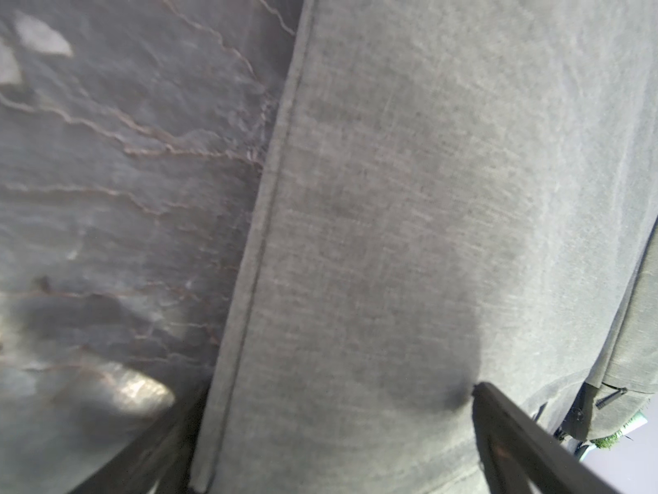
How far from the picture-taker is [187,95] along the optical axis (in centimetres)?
7.4

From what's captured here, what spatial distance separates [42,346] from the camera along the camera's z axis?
7.2cm

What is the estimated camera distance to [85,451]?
0.083 metres

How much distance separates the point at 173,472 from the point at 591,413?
0.389m

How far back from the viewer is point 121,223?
74 millimetres

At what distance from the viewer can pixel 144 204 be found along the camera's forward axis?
7.5 cm

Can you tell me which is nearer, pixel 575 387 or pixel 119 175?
pixel 119 175

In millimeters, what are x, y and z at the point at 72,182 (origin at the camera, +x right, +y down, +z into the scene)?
(-61, -14, 67)

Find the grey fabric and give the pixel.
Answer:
[364,214]

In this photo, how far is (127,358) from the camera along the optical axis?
3.25 inches

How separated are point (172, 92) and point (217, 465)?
100 millimetres

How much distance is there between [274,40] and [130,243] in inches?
2.66

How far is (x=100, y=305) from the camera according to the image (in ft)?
0.249

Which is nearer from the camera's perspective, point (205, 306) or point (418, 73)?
point (418, 73)

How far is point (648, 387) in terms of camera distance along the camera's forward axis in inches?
11.82

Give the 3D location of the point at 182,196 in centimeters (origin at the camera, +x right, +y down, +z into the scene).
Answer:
(-4.1, -1.4, 8.0)

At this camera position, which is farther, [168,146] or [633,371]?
[633,371]
